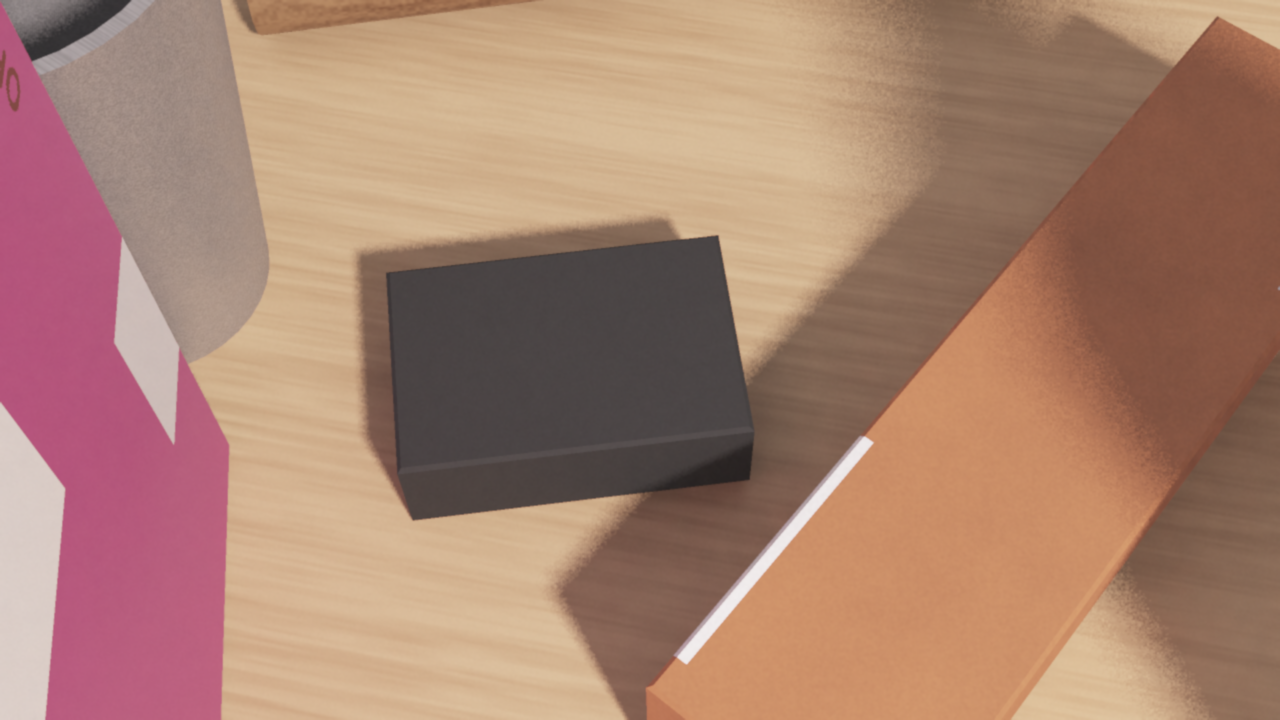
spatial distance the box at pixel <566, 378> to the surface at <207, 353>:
8 cm
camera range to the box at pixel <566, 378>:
29 cm
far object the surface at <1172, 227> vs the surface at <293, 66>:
the surface at <293, 66>
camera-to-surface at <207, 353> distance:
32 cm
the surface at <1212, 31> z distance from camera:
31 cm
